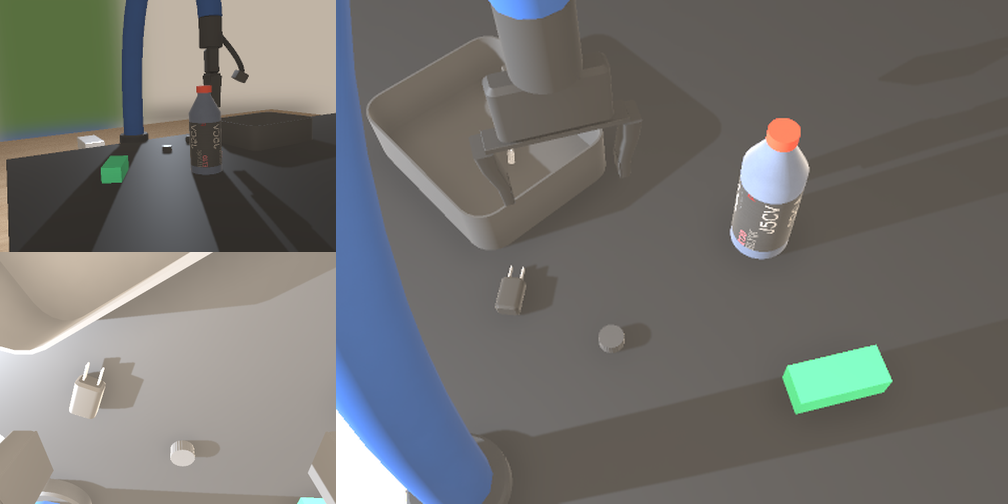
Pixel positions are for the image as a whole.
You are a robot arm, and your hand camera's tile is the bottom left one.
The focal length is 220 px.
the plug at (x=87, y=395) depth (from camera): 188 millimetres
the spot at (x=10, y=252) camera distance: 149 millimetres
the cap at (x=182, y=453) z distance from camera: 229 millimetres
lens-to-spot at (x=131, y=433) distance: 234 millimetres
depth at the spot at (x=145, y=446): 243 millimetres
